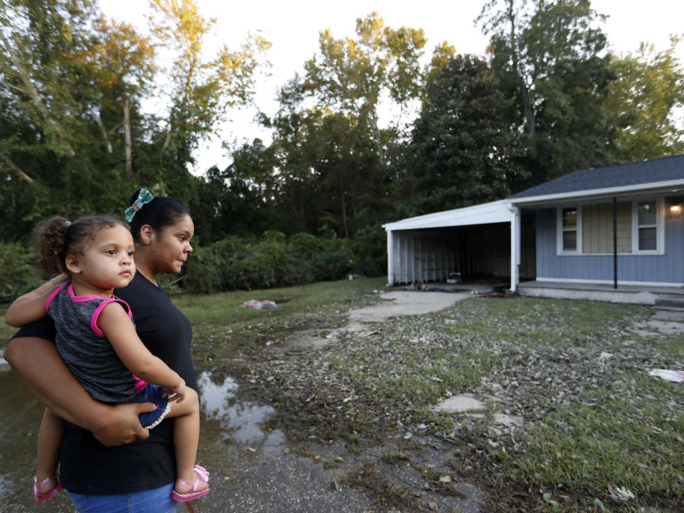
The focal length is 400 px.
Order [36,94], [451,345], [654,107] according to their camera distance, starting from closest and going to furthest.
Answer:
[451,345]
[36,94]
[654,107]

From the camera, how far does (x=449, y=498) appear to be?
8.24 ft

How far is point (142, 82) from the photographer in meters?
18.8

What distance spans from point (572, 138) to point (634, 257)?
14.0m

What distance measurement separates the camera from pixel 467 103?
20189 mm

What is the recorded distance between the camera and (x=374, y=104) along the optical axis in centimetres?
3029

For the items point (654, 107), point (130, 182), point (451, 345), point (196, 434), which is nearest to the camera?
point (196, 434)

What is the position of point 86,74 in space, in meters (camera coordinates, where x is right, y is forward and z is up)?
(-10.69, 16.54, 7.62)

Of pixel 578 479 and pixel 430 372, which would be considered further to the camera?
pixel 430 372

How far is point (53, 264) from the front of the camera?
1240 mm

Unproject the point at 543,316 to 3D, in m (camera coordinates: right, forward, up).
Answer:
(4.02, 8.23, -1.20)

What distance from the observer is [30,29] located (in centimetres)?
1462

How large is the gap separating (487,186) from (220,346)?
54.6 feet

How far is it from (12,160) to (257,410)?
18174 millimetres

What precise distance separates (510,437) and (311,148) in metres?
25.9

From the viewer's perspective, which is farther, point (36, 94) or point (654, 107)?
point (654, 107)

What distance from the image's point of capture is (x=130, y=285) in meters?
1.28

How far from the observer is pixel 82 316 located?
109 centimetres

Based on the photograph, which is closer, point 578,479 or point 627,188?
point 578,479

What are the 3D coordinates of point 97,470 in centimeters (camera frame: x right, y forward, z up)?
(-70, 114, -62)

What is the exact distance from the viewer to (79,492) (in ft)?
3.78

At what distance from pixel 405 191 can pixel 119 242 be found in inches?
955

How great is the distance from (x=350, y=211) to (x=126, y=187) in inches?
594
